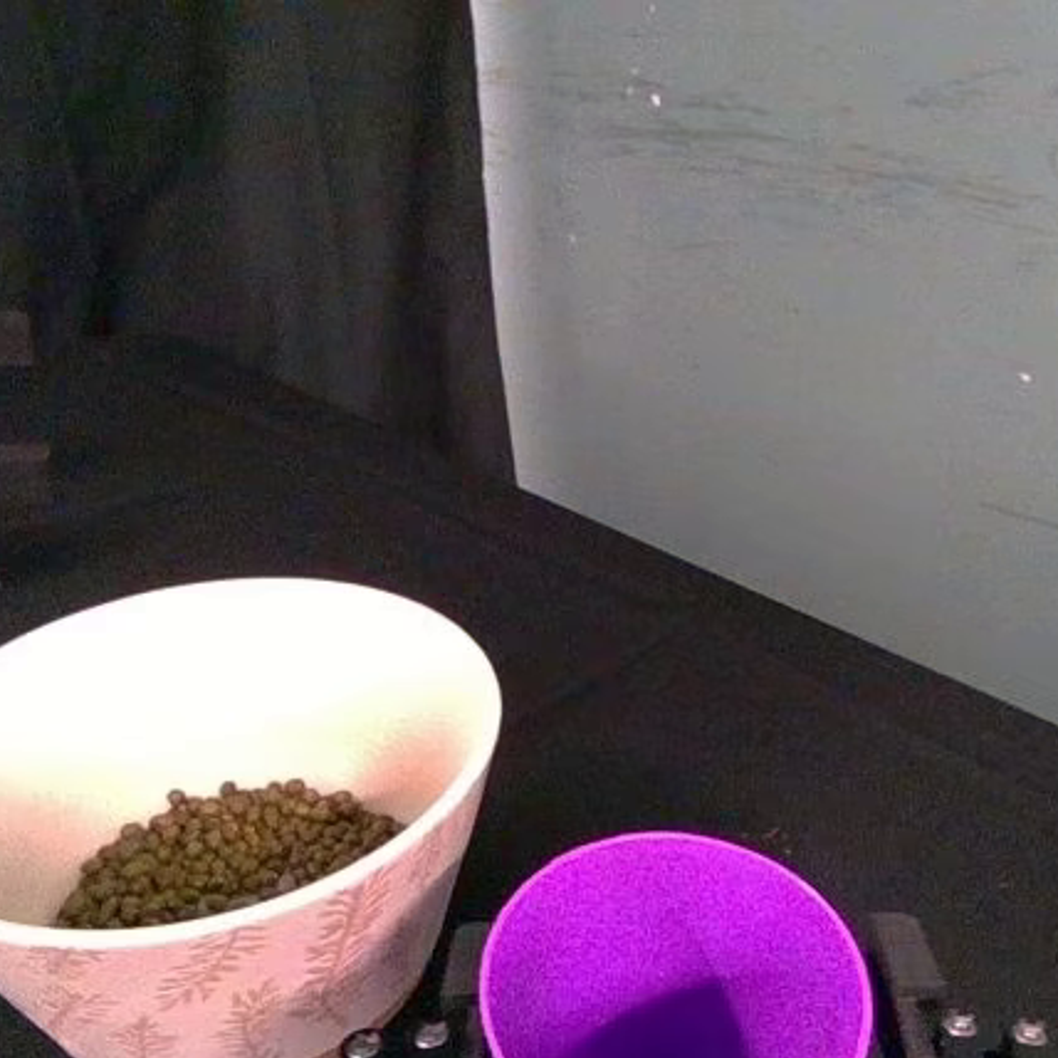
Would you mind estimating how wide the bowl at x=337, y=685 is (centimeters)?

It's about 13.0 cm across.

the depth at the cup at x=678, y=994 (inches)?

It's 6.5 in away.

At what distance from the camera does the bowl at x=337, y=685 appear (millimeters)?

Roughly 284 mm.

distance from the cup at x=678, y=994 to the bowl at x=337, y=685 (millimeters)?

Close to 156 mm.

